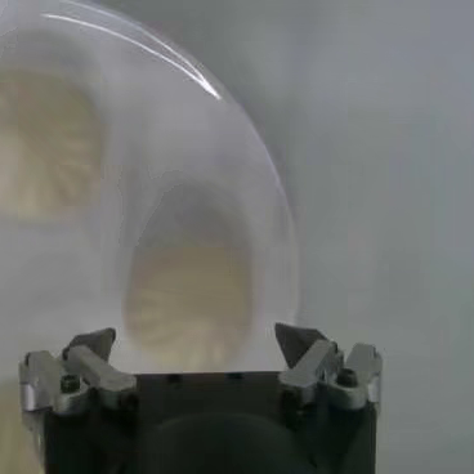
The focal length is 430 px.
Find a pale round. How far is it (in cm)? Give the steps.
Pixel: (23, 123)
Edges: (25, 71), (25, 219)
Apparent size = 219 - 71 = 148 px
Physical size ≈ 8.5 cm
Depth = focal length * physical size / apparent size = 430 * 8.5 / 148 = 24.7 cm
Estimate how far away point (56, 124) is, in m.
0.251
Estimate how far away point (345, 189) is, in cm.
31.1
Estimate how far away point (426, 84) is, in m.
0.323
